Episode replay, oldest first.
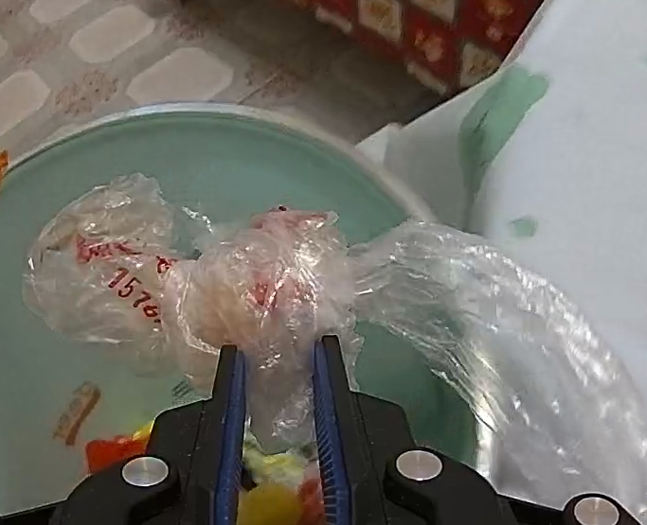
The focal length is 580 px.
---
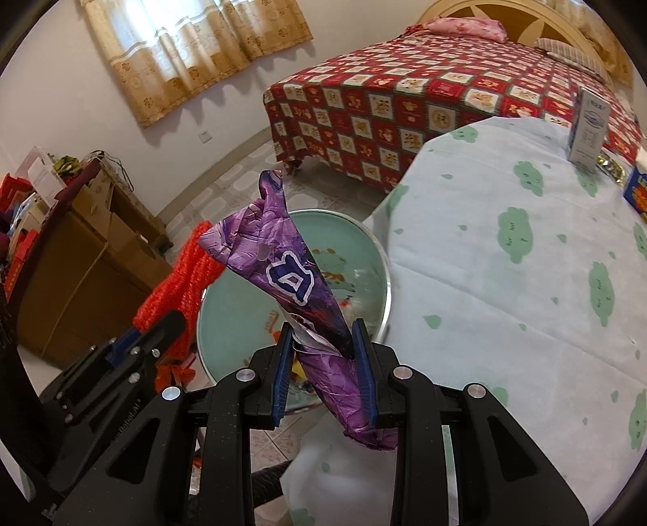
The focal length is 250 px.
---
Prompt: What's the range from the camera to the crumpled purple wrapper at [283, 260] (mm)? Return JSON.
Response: {"answer_mm": 108}

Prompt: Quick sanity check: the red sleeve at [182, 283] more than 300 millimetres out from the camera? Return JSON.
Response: {"answer": false}

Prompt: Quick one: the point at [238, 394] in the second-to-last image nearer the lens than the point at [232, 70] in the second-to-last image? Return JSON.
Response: {"answer": true}

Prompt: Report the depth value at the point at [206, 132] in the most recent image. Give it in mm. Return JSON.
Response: {"answer_mm": 1529}

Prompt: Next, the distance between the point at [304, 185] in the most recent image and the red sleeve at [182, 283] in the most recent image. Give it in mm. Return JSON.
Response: {"answer_mm": 1261}

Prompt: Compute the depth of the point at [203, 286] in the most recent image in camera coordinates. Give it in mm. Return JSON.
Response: {"answer_mm": 172}

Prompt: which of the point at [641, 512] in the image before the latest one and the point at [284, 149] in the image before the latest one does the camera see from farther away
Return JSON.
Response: {"answer": "point at [284, 149] in the image before the latest one"}

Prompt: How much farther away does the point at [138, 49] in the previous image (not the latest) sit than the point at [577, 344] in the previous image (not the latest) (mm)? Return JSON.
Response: {"answer_mm": 1054}

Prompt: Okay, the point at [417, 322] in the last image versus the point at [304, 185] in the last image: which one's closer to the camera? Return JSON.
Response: {"answer": "point at [417, 322] in the last image"}

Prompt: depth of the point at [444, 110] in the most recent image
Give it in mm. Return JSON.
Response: {"answer_mm": 456}

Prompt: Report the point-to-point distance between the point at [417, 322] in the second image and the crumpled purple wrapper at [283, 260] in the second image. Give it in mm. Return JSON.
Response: {"answer_mm": 115}

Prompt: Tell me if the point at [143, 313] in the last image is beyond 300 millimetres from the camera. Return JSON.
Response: {"answer": false}

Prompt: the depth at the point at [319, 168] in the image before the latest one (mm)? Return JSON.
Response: {"answer_mm": 191}

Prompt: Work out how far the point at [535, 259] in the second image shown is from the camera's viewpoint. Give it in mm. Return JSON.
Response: {"answer_mm": 168}

